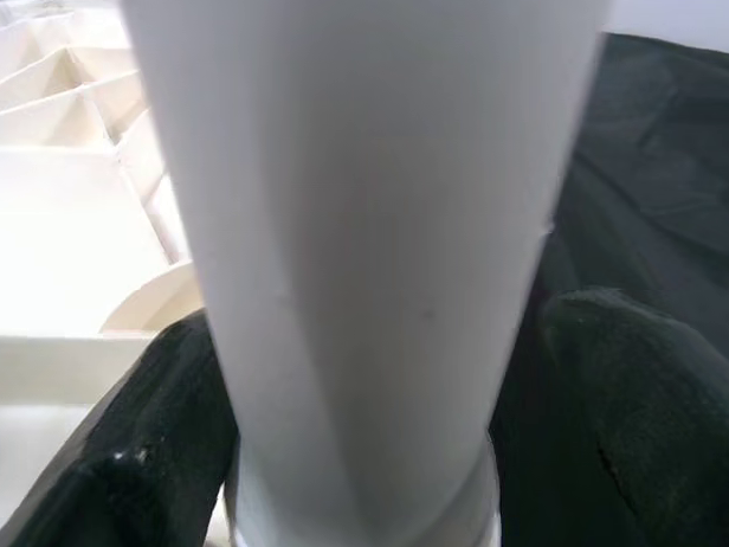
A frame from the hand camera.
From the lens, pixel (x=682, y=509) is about 6.1 cm away.
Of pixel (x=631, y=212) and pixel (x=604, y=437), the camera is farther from pixel (x=631, y=212).
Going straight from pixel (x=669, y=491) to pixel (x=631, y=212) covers 22.9 cm.
